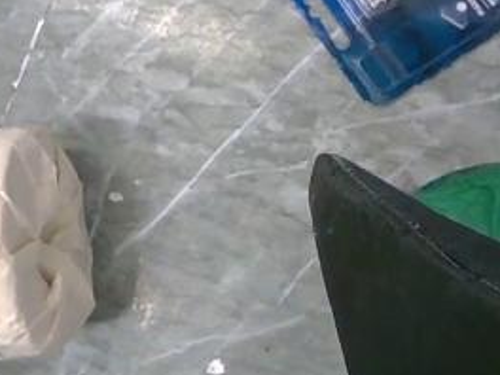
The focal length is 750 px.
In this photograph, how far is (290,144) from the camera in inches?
16.27

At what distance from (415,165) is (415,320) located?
310 millimetres

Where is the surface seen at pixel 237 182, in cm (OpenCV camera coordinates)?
(-0.8, -0.3, 41.7)

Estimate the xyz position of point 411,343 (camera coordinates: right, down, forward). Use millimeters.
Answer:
(20, 20, 105)

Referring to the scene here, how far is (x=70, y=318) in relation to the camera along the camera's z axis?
37.6 centimetres

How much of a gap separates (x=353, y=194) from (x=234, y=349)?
305 millimetres

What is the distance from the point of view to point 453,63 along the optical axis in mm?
402

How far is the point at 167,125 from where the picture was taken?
421 millimetres

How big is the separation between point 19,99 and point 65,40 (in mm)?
45

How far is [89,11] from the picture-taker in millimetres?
426

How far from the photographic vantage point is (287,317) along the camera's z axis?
415mm

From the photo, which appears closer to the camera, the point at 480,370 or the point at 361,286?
the point at 480,370

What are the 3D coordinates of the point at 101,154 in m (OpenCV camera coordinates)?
(-0.086, -0.019, 0.427)

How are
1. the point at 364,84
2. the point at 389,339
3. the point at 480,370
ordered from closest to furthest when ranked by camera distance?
1. the point at 480,370
2. the point at 389,339
3. the point at 364,84

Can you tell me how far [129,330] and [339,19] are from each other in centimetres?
20.7

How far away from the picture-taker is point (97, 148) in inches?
16.80

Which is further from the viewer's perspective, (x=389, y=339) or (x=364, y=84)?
(x=364, y=84)

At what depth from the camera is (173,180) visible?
0.422 metres

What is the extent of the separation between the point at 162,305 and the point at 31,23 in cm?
18.3

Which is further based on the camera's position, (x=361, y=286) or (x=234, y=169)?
(x=234, y=169)

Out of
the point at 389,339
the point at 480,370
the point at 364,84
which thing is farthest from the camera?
the point at 364,84

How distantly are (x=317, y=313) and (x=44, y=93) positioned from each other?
0.197 meters

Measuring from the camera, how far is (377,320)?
119mm
